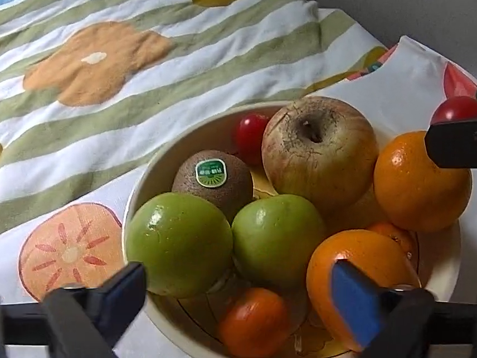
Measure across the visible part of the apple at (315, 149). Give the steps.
True size: about 7.1 cm
Endpoints: (268, 122), (372, 182)
Size in pixels = sqrt((372 - 268)^2 + (182 - 122)^2) = 120 px
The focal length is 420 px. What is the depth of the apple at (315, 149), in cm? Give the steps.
Distance = focal length * true size / size in pixels = 420 * 7.1 / 120 = 24.9 cm
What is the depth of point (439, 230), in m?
0.220
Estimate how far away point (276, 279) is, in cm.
20.5
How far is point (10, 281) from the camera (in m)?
0.248
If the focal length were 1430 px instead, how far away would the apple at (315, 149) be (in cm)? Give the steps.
Distance = focal length * true size / size in pixels = 1430 * 7.1 / 120 = 84.6 cm
